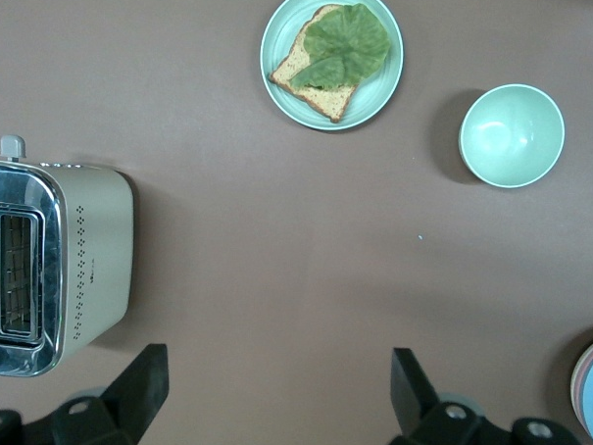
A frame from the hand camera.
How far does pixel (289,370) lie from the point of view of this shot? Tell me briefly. 0.609 m.
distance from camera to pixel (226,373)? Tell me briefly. 0.617 m, roughly.
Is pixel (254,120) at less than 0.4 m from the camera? no
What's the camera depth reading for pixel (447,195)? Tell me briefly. Around 0.560 m.
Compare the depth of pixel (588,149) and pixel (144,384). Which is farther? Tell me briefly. I'd go with pixel (588,149).
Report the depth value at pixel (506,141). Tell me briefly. The camera is 0.532 m from pixel (506,141).
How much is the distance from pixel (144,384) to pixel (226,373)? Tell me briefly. Somewhere around 0.525 m.
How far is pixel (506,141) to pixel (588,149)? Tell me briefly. They're about 0.125 m apart.
